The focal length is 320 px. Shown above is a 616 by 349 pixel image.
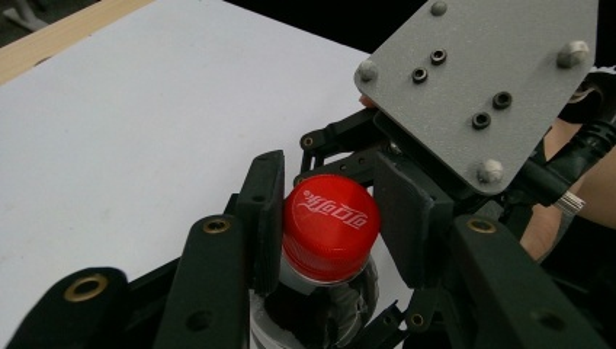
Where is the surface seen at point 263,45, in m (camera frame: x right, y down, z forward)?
(-0.063, -0.190, 0.465)

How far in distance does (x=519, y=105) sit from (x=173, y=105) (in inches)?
14.00

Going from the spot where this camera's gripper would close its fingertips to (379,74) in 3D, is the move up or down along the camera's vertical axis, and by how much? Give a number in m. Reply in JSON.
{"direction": "up", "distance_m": 0.043}

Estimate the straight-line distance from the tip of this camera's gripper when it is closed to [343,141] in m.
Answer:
0.071

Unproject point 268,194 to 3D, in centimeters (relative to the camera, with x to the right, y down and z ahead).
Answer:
(-1.0, 0.5, 8.5)

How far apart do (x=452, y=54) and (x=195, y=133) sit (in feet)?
0.976

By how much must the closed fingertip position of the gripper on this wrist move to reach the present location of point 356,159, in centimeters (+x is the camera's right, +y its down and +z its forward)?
(1.6, -1.5, 5.8)

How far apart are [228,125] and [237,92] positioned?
0.059 m

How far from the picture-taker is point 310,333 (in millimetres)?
137

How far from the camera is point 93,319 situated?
0.051 meters

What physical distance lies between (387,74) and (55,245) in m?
0.294

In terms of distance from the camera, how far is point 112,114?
34.9 cm

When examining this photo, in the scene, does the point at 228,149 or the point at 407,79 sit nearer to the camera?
the point at 407,79

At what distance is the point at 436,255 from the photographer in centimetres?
8.2

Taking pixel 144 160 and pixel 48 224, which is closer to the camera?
pixel 48 224

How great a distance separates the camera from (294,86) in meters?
0.418

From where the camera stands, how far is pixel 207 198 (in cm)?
30.4

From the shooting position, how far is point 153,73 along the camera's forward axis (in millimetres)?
398

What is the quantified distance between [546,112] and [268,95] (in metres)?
0.339

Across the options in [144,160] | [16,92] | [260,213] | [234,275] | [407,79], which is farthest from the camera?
[16,92]

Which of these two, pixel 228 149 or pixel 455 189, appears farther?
pixel 228 149

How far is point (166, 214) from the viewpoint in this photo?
0.947 feet

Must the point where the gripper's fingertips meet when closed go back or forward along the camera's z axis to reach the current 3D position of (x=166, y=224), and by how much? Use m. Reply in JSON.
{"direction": "forward", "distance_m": 0.171}

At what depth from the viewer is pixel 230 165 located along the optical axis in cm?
33.0

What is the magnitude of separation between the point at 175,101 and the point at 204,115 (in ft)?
0.139

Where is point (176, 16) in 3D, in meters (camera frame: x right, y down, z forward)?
(-0.200, -0.242, 0.481)

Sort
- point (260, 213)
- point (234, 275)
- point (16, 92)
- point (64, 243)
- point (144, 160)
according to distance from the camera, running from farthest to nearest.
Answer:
point (16, 92) → point (144, 160) → point (64, 243) → point (260, 213) → point (234, 275)
